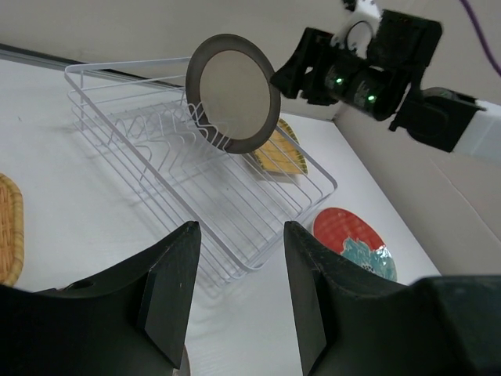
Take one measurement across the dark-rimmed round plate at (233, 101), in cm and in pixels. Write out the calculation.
Real size ≈ 21.4 cm
Edge pixels: (217, 35), (247, 152)
Size in the image = √((247 − 217)² + (152 − 35)²) = 121 px
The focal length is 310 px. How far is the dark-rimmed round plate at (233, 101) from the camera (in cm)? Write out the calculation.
Depth = focal length × real size / size in the image = 310 × 21.4 / 121 = 54.8 cm
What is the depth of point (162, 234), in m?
0.465
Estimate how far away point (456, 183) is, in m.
0.782
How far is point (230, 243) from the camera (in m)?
0.517
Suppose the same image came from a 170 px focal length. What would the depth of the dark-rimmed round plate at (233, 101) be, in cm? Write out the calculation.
Depth = focal length × real size / size in the image = 170 × 21.4 / 121 = 30.1 cm
